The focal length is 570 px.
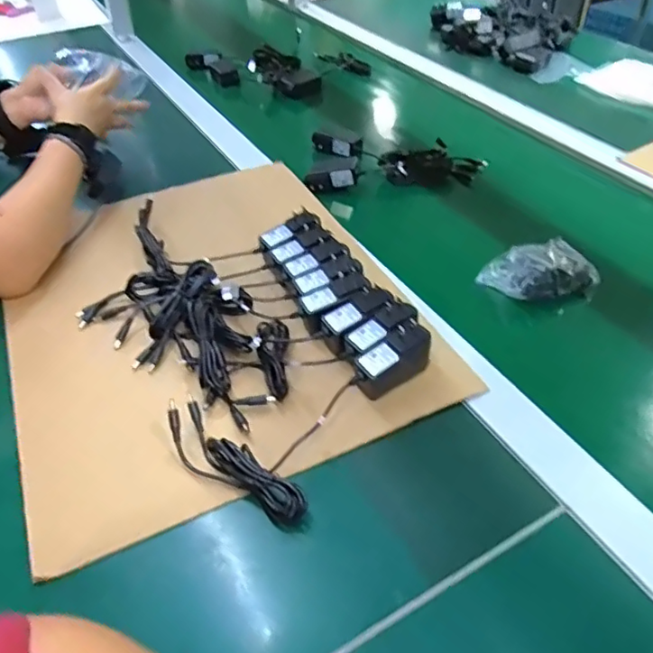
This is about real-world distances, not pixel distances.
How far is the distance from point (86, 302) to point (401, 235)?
45.0 cm

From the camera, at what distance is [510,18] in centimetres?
124.2

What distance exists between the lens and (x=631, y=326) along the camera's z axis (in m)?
1.237

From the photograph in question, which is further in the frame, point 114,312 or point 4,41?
point 4,41

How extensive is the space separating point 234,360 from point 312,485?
148 millimetres

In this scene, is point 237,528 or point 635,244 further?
point 635,244

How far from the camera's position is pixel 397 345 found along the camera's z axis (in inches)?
19.52

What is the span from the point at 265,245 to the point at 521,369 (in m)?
0.780

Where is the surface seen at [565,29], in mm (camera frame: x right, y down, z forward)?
(491, -611, 1172)

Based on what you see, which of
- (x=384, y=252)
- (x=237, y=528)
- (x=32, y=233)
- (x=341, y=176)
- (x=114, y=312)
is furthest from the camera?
(x=384, y=252)

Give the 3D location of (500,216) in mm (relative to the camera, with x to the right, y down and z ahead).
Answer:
(247, -157, 811)

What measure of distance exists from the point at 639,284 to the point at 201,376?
3.394ft

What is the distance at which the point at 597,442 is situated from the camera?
1.124 metres

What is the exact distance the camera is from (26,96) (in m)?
0.792

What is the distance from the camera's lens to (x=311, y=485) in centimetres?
44.9

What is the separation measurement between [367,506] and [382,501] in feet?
0.041

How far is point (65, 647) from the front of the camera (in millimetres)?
299

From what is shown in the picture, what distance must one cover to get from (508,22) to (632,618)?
1.167 metres

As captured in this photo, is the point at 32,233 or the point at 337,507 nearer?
the point at 337,507

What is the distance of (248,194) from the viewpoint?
790mm

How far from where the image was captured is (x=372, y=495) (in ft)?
1.467

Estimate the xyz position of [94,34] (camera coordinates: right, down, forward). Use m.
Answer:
(-0.555, -0.698, 1.362)

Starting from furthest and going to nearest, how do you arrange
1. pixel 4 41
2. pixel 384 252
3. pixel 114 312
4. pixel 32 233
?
pixel 4 41, pixel 384 252, pixel 32 233, pixel 114 312
